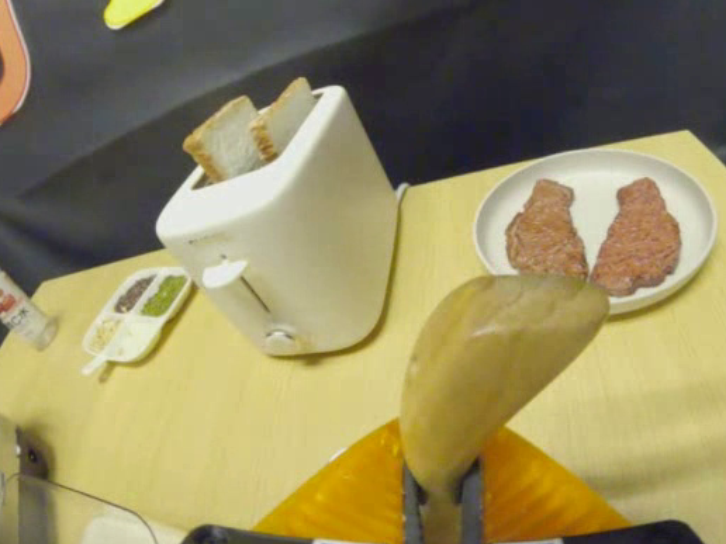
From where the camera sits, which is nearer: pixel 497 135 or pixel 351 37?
pixel 351 37

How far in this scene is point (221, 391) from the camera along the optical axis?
0.375 metres

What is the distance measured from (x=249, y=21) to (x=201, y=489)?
0.592 metres

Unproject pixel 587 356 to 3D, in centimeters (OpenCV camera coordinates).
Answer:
(14.0, 6.3, 25.8)

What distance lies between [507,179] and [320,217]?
19.5 cm

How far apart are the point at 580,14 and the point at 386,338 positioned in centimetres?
49.8

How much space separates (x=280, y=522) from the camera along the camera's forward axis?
0.088 metres

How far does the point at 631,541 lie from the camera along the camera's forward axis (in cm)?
5.9

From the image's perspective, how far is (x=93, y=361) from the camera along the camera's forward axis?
0.467m

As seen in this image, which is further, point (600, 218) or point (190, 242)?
point (600, 218)

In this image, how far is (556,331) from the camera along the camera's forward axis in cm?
7.7

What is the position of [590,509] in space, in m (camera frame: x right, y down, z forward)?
(0.049, 0.064, 0.082)

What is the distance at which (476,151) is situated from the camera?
589mm

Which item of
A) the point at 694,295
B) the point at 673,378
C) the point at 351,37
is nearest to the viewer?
the point at 673,378

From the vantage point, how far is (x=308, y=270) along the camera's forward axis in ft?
0.997

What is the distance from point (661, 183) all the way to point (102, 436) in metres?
0.607

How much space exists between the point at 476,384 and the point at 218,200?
0.243m

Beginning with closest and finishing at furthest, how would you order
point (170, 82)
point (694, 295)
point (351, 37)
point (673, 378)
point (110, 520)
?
point (673, 378) → point (694, 295) → point (110, 520) → point (351, 37) → point (170, 82)

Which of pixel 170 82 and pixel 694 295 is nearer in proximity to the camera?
pixel 694 295

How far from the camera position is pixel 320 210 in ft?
0.989

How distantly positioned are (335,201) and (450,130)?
32.6cm

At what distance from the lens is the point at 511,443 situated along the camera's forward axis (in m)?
0.118

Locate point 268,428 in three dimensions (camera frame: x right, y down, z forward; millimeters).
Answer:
(-76, 135, 325)
